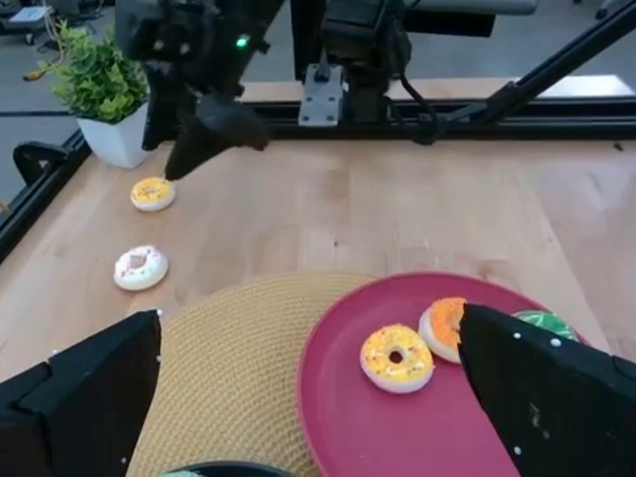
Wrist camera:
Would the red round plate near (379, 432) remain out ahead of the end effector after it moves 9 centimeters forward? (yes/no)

Yes.

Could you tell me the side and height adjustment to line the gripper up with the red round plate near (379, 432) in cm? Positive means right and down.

6.1, 15.0

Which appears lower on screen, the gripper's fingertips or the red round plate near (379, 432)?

The red round plate near (379, 432).

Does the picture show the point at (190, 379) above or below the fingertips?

Below.

